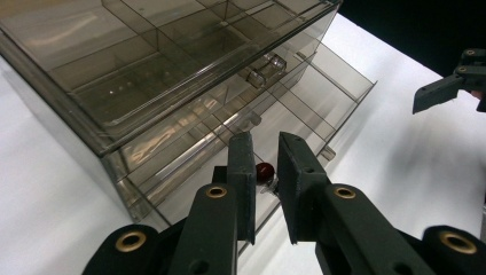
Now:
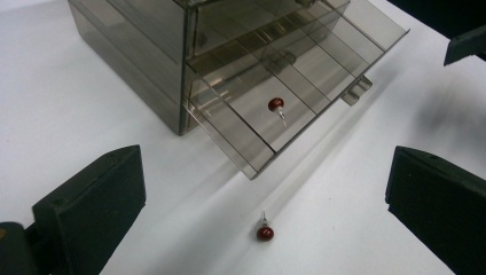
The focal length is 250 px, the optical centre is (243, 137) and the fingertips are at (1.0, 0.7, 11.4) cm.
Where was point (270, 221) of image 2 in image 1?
out of view
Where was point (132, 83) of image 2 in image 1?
[84, 167]
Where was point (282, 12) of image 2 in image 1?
[233, 94]
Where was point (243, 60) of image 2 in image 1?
[197, 144]
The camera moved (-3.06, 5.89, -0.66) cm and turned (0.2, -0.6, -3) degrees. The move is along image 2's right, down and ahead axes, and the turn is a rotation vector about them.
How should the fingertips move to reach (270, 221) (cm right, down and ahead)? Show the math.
In image 1: out of view, so can't triangulate
Estimated depth ≈ 17.5 cm
Right of the camera = (x - centre x) × depth / focal length = (270 - 243) × 17.5 / 250 = 1.9 cm
Down from the camera = (y - centre y) × depth / focal length = (221 - 137) × 17.5 / 250 = 5.9 cm
Offset = (right, down, depth) - fingertips = (1.9, 5.9, 17.5) - (1.0, 0.7, 11.4) = (0.9, 5.2, 6.1) cm
Would the fingertips close on that exact spot? no
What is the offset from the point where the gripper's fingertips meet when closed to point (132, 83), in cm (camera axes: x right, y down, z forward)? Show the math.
In image 1: (84, 167)
Lens distortion: small
Without the rotation = (84, 167) rotated by (-0.2, 0.6, 3) degrees = (86, 159)
Parallax in y = 159 - 83 = 76 px
Pixels from centre = 159 - 137 = 22 px
Depth = (focal length × move down - pixels from centre × move ahead) / parallax = (250 × 5.89 - 22 × (-0.66)) / 76 = (1472.5 - (-14.52)) / 76 = 1487.02 / 76 = 19.6 cm
Right of the camera = (x - centre x) × depth / focal length = (132 - 243) × 19.6 / 250 = -8.7 cm
Down from the camera = (y - centre y) × depth / focal length = (83 - 137) × 19.6 / 250 = -4.2 cm
Offset = (right, down, depth) - fingertips = (-8.7, -4.2, 19.6) - (1.0, 0.7, 11.4) = (-9.7, -4.9, 8.2) cm
Would the fingertips close on that exact spot? no
